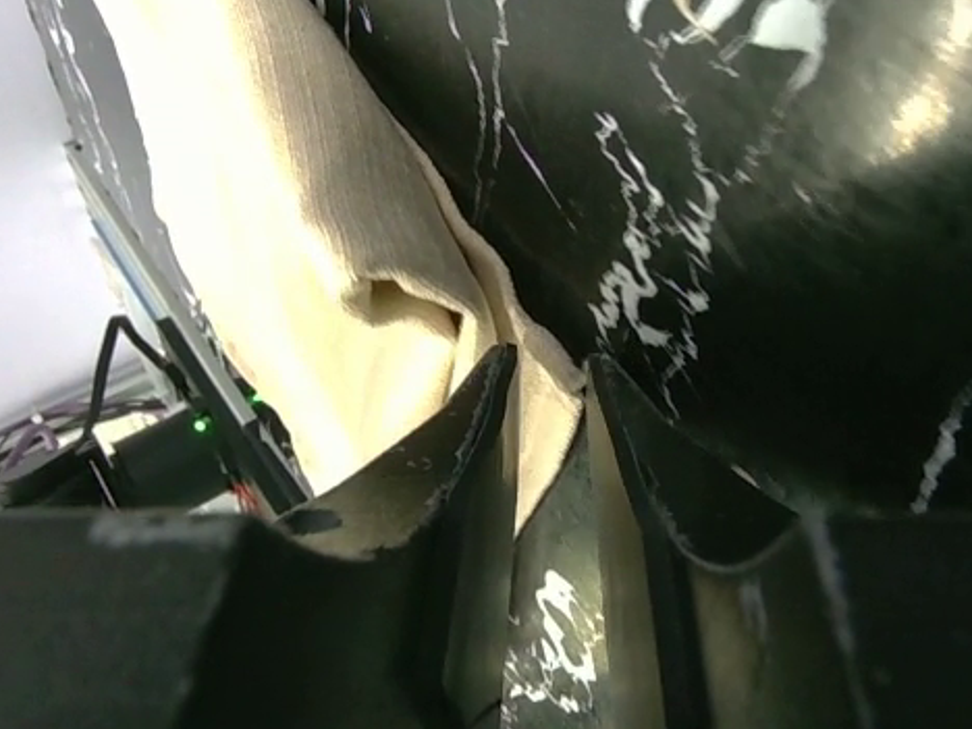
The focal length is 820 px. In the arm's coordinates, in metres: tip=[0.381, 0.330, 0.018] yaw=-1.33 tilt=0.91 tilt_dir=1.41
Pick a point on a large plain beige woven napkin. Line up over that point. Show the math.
Large plain beige woven napkin: pixel (347, 285)
Going straight down, the gripper lands at: (583, 348)
Offset right in the image ≈ -0.027 m
Offset up in the image ≈ 0.016 m
Image right, in the arm's axes = (cos(yaw), sin(yaw)) = (cos(-1.33), sin(-1.33)) = (0.238, -0.971)
Image up, in the arm's axes = (-sin(yaw), cos(yaw)) = (0.971, 0.238)
Move = offset right × image right + offset up × image up = -0.027 × (0.238, -0.971) + 0.016 × (0.971, 0.238) = (0.009, 0.030) m
New position = tip + move = (0.381, 0.330) + (0.009, 0.030) = (0.390, 0.360) m
Distance to move = √(0.009² + 0.030²) = 0.031 m
Already lined up (within 0.02 m)? 0.031 ≥ 0.02, so no
